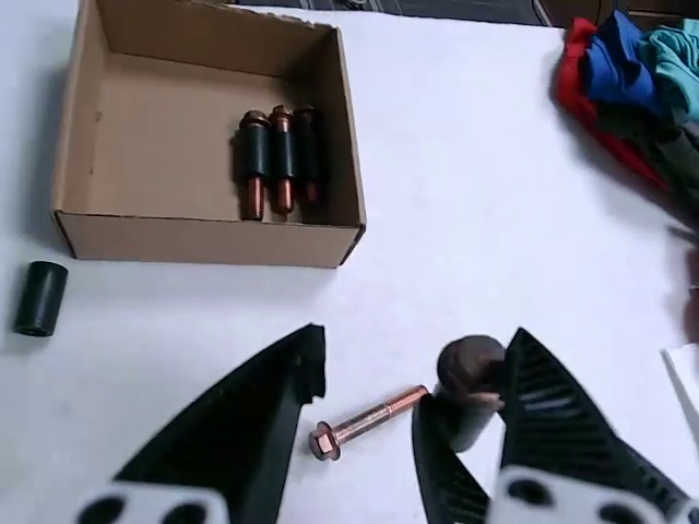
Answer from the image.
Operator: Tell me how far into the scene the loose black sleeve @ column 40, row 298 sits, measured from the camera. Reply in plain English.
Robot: Measured from the camera, the loose black sleeve @ column 40, row 298 is 24.0 cm away.
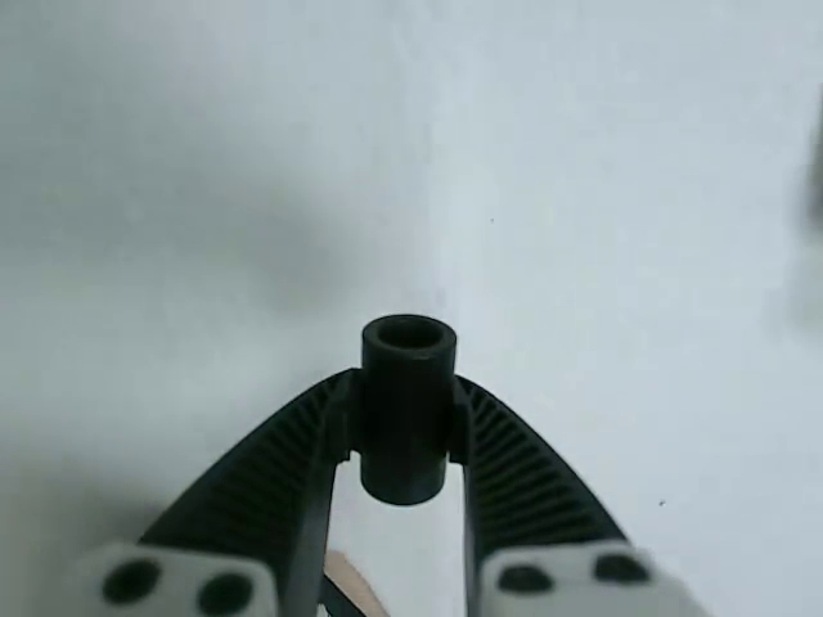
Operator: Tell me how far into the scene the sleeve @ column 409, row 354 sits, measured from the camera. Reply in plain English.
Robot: Measured from the camera, the sleeve @ column 409, row 354 is 11.9 cm away.
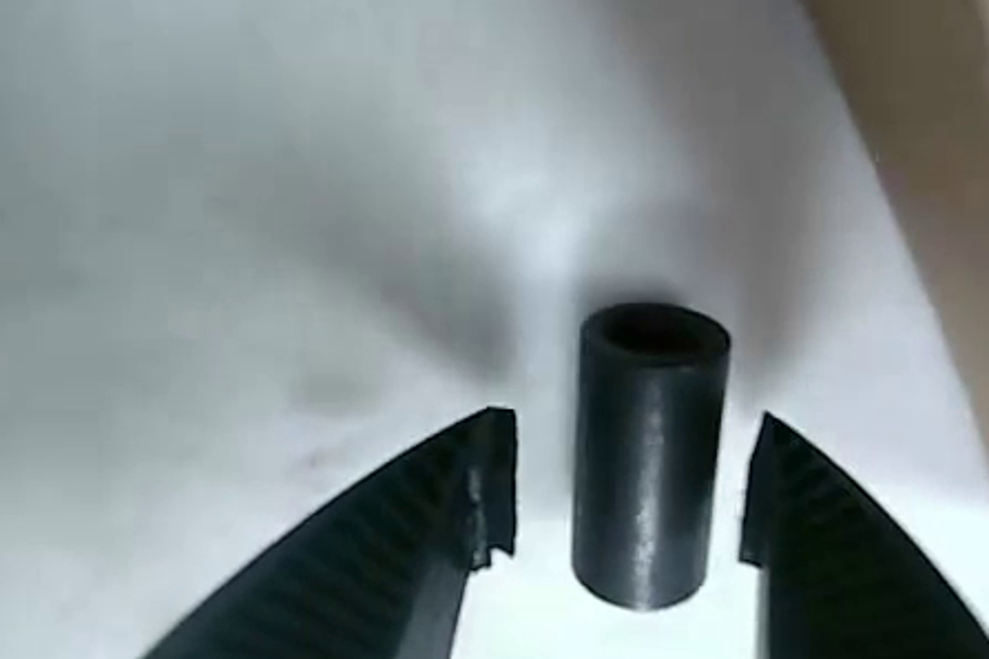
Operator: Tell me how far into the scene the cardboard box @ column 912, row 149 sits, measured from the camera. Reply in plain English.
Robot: Measured from the camera, the cardboard box @ column 912, row 149 is 9.4 cm away.
